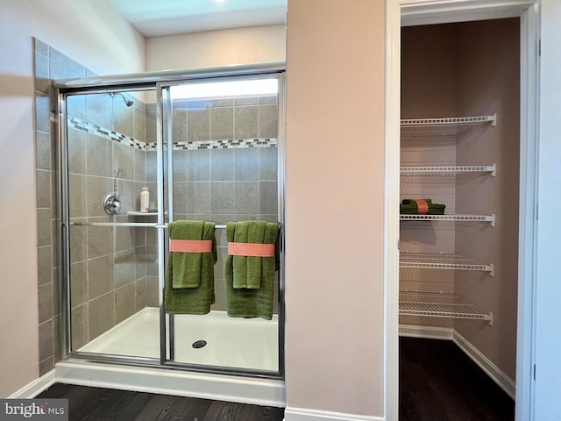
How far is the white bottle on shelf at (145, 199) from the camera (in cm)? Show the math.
Endpoints: (145, 186), (144, 213)
Physical size ≈ 24.6 cm
Apparent size = √((145 - 144)² + (213 - 186)²) = 27 px
Focal length ≈ 250 px
Distance from the camera = focal length · physical size / apparent size = 250 · 24.6 / 27 = 227.8 cm
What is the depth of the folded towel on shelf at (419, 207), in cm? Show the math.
Endpoints: (399, 206), (445, 206)
Physical size ≈ 35.0 cm
Apparent size = 445 - 399 = 46 px
Distance from the camera = focal length · physical size / apparent size = 250 · 35.0 / 46 = 190.2 cm
